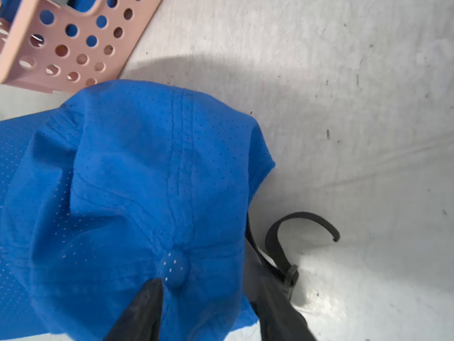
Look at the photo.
The straight-line distance between the gripper tips and the pink basket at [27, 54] is 6.4 in.
Centering the tool tip on the blue baseball cap calls for a sideways translation of 2.5 in left.
To be level with the blue baseball cap, the gripper must still advance 1.0 in.
The gripper, to aim squarely at the blue baseball cap, must move in the image up.
